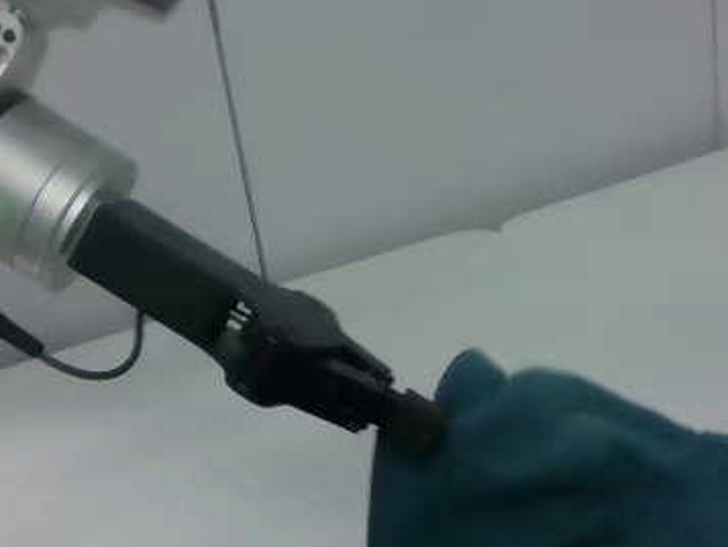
Comparing how far the surface at (x=716, y=368) and the surface at (x=521, y=47) are from the camera, the nearer is the surface at (x=716, y=368).
The camera is separated from the surface at (x=590, y=43) by 0.90 meters.
The surface at (x=384, y=225) has a depth from the camera of 0.88 meters.
